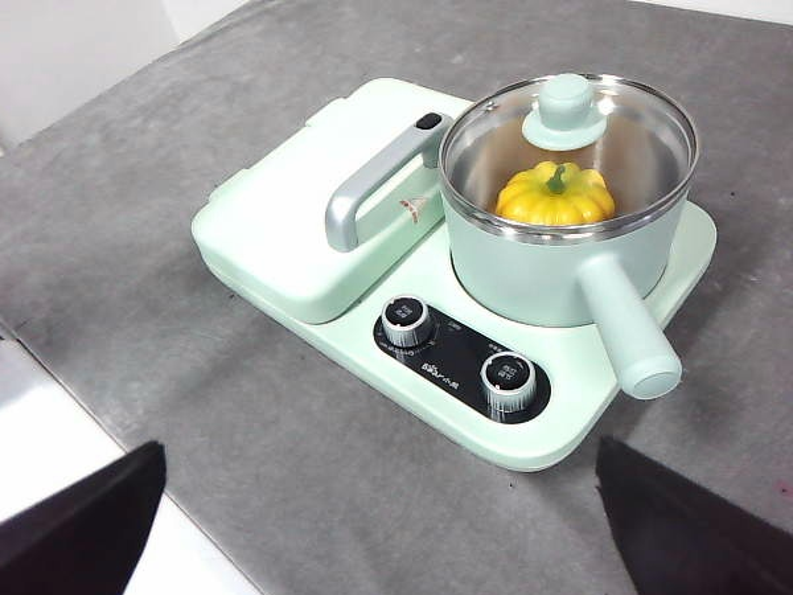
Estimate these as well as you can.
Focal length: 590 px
Where, left or right, would the lid near (568, 134) be in a top-bottom flipped copy of the picture?
=> right
Of two statements, 'the lid near (568, 134) is left of the centre' and 'the lid near (568, 134) is right of the centre', which is true, the second or the first?
=> the second
